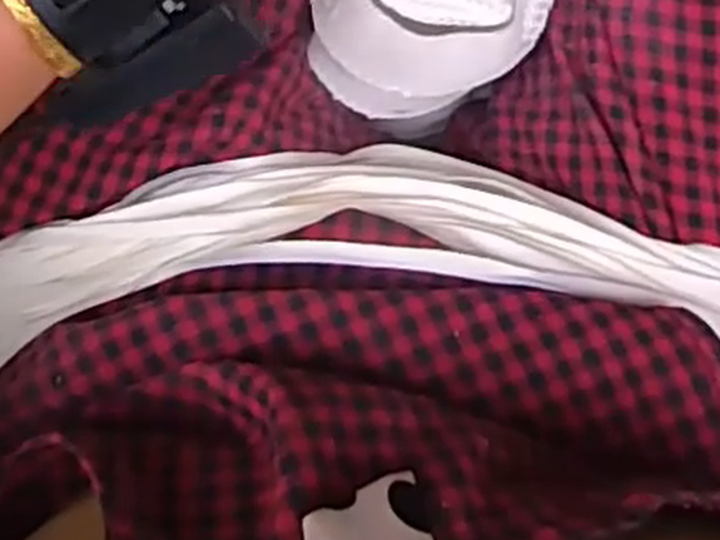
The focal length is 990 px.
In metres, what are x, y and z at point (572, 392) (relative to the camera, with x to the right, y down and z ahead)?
(0.068, 0.039, 0.328)

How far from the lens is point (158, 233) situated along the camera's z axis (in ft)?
1.219

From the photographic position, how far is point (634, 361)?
0.333 meters

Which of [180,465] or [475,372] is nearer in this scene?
[180,465]

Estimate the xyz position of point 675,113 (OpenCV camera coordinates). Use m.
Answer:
(0.117, -0.059, 0.378)

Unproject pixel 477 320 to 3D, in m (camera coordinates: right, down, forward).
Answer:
(0.038, 0.016, 0.330)

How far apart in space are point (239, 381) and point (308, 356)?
0.110ft

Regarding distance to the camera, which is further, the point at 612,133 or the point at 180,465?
the point at 612,133

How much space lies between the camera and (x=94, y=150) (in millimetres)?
376

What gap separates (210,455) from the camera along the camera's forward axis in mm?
283

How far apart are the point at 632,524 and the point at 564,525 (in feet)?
0.055

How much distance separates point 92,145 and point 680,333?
22.4 centimetres

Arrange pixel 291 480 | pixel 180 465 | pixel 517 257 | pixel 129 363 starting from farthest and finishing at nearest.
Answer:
pixel 517 257, pixel 129 363, pixel 180 465, pixel 291 480

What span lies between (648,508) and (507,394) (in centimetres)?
6.9

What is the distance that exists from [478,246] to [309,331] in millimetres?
77

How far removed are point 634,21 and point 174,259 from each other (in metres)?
0.197

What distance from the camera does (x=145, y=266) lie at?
1.208 feet

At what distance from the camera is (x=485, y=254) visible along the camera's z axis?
360 mm

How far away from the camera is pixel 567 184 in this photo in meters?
0.403

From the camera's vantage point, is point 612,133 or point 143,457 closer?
point 143,457

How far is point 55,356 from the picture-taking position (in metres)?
0.325

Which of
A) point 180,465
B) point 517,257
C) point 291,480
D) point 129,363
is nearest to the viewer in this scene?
point 291,480

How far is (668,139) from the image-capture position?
38.1cm
